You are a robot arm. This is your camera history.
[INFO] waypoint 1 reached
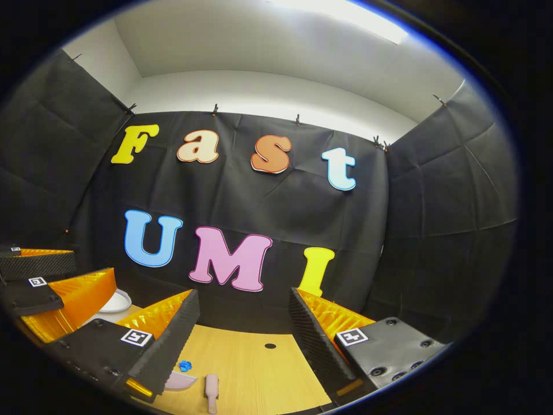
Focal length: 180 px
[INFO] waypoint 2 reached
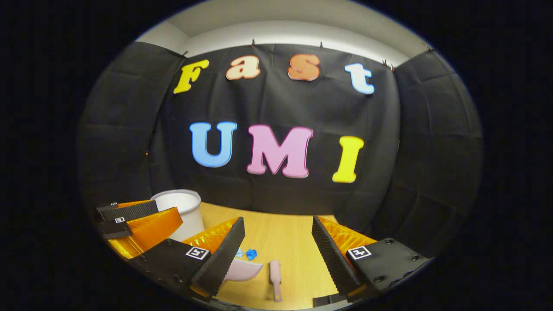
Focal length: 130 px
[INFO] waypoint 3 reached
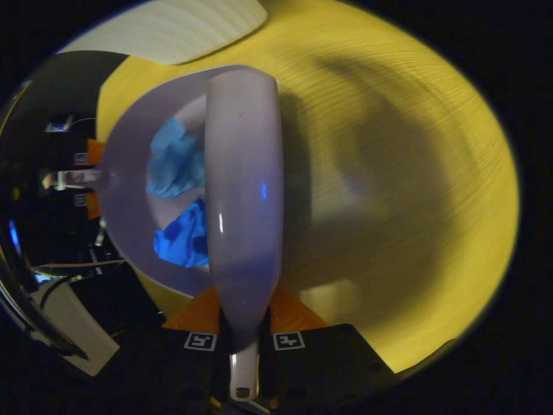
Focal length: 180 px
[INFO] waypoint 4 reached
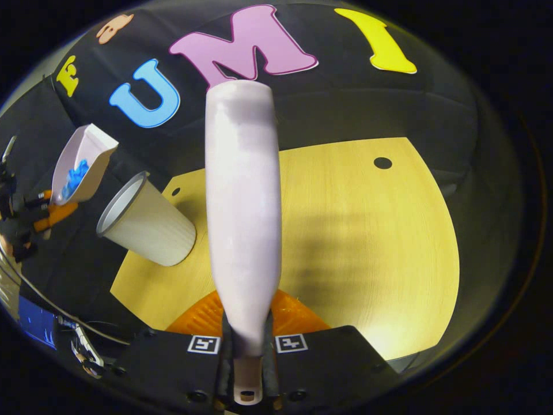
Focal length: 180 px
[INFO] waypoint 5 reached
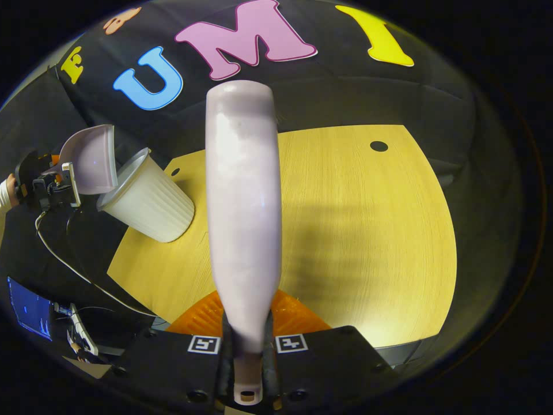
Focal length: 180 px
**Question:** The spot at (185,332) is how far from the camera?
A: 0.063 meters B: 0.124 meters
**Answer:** A

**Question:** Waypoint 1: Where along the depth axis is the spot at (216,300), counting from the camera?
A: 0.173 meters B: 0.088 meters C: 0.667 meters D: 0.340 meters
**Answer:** C

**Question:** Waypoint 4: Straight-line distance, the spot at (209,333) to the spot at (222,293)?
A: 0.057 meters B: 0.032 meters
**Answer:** B

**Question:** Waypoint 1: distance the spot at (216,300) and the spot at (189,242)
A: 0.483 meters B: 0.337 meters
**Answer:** B

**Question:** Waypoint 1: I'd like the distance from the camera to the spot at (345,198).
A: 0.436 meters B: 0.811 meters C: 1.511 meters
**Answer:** B

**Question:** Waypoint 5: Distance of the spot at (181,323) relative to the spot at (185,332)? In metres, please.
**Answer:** 0.009 meters

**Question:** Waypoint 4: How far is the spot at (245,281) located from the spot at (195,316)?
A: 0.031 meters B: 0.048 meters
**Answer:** B

